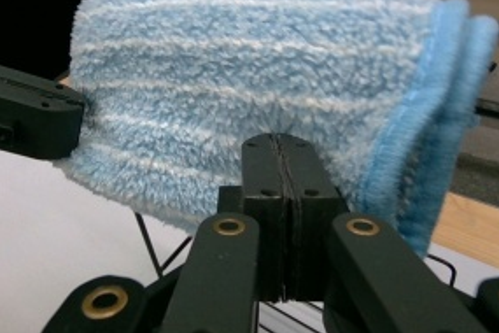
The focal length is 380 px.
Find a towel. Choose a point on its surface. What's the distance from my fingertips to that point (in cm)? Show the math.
Where the fingertips would meet: at (271, 162), depth: about 11.2 cm
Towel: at (344, 65), depth: about 11.6 cm
Forward = object depth - fingertip depth = 11.6 - 11.2 = 0.4 cm
Right of the fingertips: about 2.3 cm
Down from the fingertips: about -2.9 cm
Total distance = sqrt(forward^2 + right^2 + down^2) = sqrt(0.4^2 + 2.3^2 + (-2.9)^2) = 3.7 cm
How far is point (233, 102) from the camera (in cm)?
12.9
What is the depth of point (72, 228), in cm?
41.9
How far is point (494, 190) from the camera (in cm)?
119.6
